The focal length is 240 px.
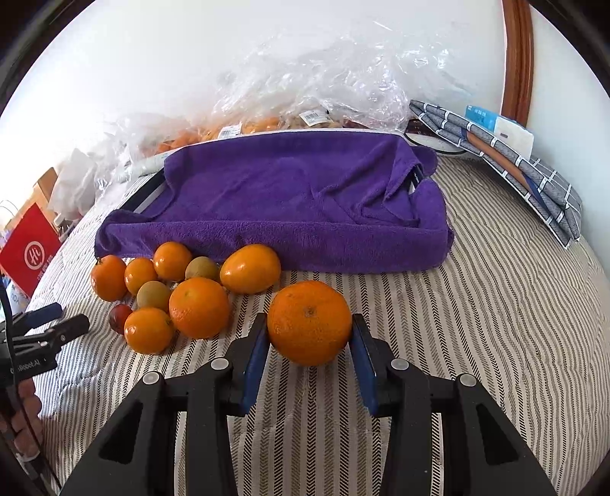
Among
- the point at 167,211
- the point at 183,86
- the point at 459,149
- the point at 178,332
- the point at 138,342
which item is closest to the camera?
the point at 138,342

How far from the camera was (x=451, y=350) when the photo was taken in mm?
116

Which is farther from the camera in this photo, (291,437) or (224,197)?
(224,197)

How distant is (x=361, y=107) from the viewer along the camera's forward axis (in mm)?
308

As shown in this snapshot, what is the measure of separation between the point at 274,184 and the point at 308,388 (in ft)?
0.681

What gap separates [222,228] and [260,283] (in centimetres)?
4.9

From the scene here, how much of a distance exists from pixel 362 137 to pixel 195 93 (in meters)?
0.393

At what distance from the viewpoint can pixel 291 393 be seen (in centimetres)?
11.0

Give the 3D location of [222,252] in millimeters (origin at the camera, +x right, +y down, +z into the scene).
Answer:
(-64, -5, 167)

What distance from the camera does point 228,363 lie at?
7.5cm

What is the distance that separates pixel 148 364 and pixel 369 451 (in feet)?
0.476

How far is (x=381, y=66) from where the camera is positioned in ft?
0.841

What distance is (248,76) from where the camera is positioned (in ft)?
1.159

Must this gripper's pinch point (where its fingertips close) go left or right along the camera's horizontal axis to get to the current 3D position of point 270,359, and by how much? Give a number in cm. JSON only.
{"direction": "left", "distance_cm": 2.3}

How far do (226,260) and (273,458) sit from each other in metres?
0.127

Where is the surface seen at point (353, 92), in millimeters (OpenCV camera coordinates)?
(75, -279, 318)

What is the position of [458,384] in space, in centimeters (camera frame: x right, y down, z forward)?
(5.2, 4.3, 6.0)

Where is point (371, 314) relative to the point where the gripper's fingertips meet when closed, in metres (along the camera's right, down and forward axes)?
(0.038, -0.002, 0.011)

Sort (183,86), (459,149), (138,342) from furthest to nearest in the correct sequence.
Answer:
(183,86), (459,149), (138,342)

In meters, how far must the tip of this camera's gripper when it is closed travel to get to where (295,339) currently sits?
0.032

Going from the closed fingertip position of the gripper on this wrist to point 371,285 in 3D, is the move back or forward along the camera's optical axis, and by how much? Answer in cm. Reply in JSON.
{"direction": "forward", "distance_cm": 2.5}

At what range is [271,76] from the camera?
352 millimetres

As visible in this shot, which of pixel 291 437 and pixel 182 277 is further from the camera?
pixel 182 277

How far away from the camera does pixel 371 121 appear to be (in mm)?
299

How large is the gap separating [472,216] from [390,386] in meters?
0.212

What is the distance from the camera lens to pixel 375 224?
18.3 cm

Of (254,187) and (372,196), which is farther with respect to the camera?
(254,187)
